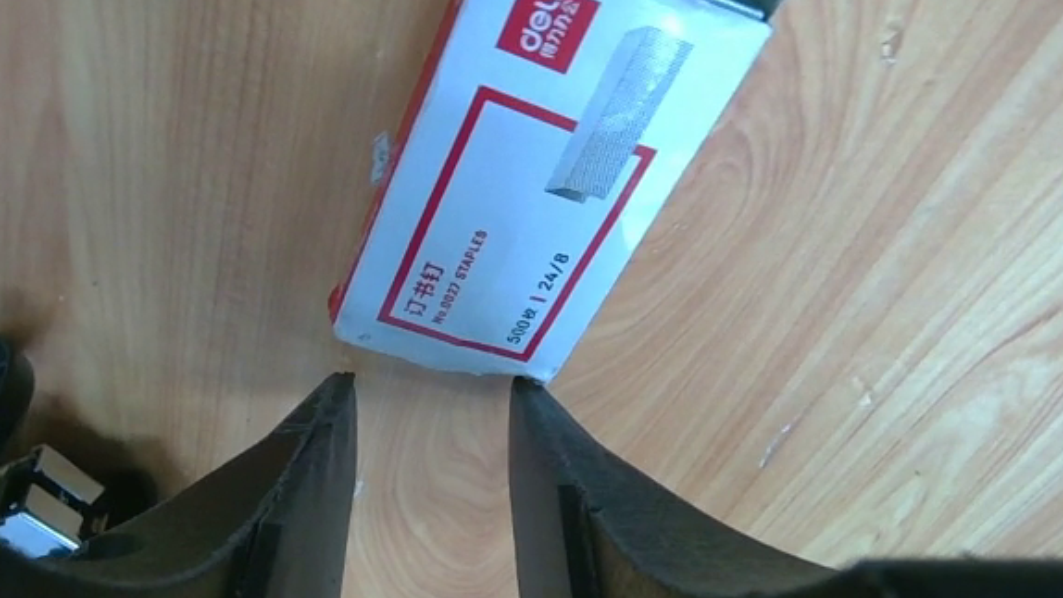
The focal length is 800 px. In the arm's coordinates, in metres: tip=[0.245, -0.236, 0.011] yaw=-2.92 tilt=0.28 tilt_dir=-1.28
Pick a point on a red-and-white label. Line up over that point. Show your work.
Red-and-white label: at (552, 12)
Where the gripper would land: (431, 379)
Error right in the image ~ 0.015 m
Error up in the image ~ 0.072 m
Image right, in the arm's axes = (cos(yaw), sin(yaw)) = (cos(-2.92), sin(-2.92)) = (-0.976, -0.220)
Image up, in the arm's axes = (-sin(yaw), cos(yaw)) = (0.220, -0.976)
Move = error right * image right + error up * image up = 0.015 * (-0.976, -0.220) + 0.072 * (0.220, -0.976) = (0.001, -0.074) m
Goal = tip + move = (0.245, -0.236) + (0.001, -0.074) = (0.246, -0.310) m
Distance to move = sqrt(0.001**2 + (-0.074)**2) = 0.074 m
Already lined up (within 0.02 m)? 0.074 >= 0.02, so no
